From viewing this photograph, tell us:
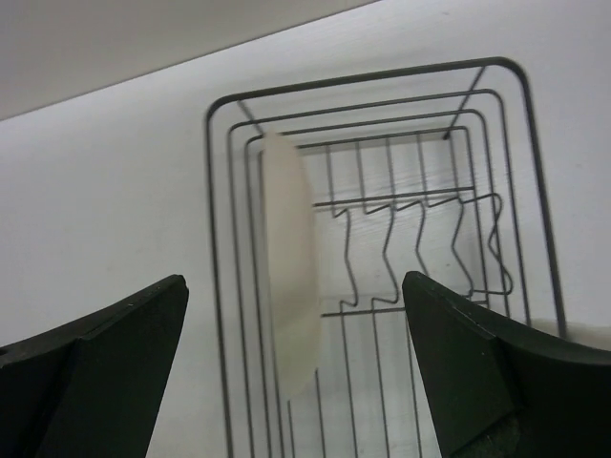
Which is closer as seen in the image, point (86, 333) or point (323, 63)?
point (86, 333)

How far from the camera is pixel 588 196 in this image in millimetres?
363

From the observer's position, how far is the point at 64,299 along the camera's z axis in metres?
0.43

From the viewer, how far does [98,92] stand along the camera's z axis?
1.436ft

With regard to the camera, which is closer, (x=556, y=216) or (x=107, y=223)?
(x=556, y=216)

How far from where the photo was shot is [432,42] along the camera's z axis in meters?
0.39

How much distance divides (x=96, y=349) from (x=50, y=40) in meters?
0.39

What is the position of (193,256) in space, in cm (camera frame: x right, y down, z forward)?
(-12.4, 2.7, 41.0)

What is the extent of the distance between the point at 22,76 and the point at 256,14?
251 millimetres

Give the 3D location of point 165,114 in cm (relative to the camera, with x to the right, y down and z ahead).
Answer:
(-16.0, -13.2, 42.5)

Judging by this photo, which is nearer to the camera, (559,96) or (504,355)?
(504,355)

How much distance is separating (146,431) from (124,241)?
35.0cm

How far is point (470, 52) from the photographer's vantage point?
38.7 centimetres

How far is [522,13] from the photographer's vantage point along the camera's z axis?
1.255 ft

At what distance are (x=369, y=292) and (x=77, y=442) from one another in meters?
0.32

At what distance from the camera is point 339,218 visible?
1.286 ft

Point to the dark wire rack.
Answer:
(420, 229)

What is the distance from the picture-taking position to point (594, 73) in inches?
14.55
